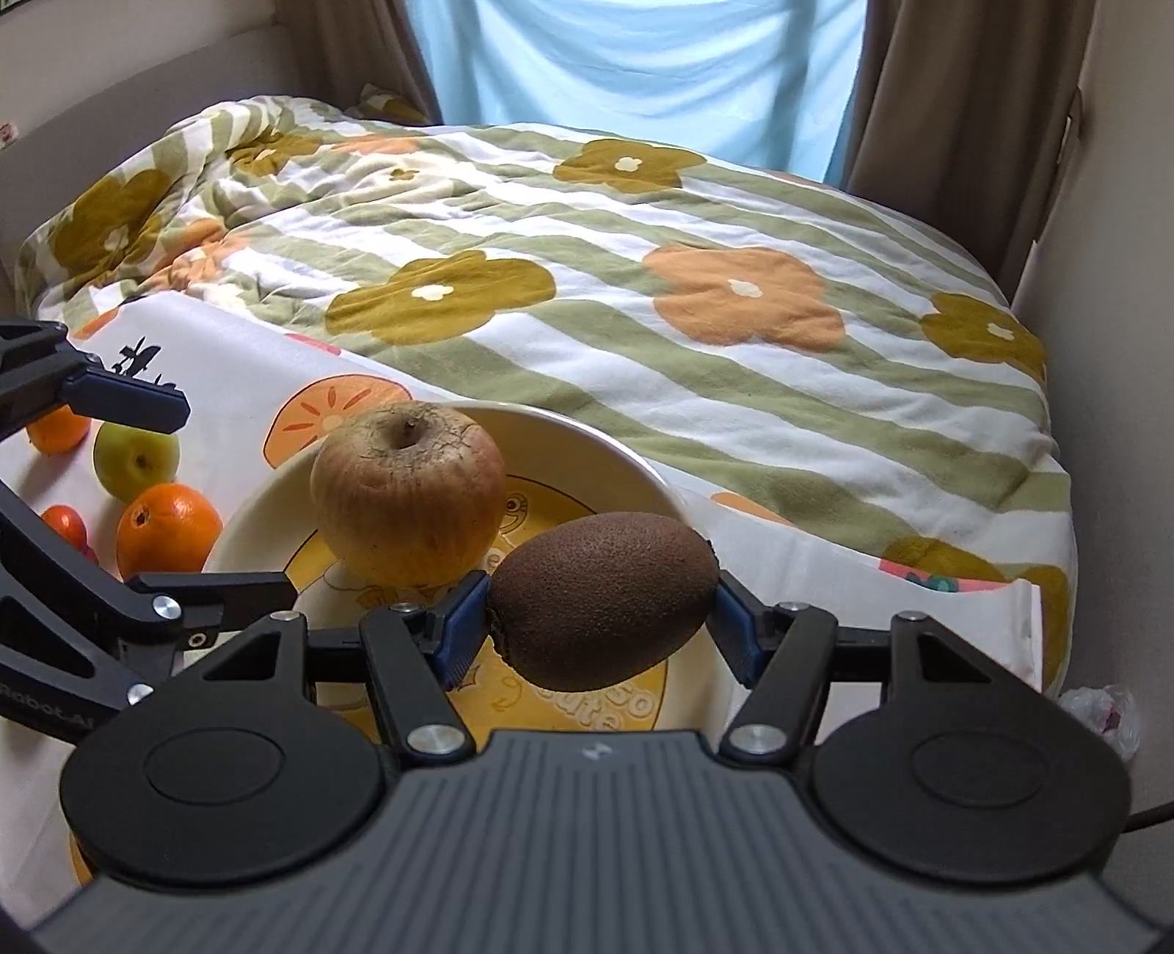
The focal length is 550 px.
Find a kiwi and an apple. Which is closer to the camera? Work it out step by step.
Kiwi: pixel (596, 597), depth ≈ 11.6 cm
Apple: pixel (409, 478), depth ≈ 16.7 cm
Depths: 11.6 < 16.7
Closer: kiwi
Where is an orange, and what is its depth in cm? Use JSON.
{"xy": [169, 531], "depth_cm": 17.5}
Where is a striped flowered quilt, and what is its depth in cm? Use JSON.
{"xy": [780, 339], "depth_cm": 63.0}
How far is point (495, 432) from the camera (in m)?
0.236
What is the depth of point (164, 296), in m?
0.375
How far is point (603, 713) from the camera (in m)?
0.174
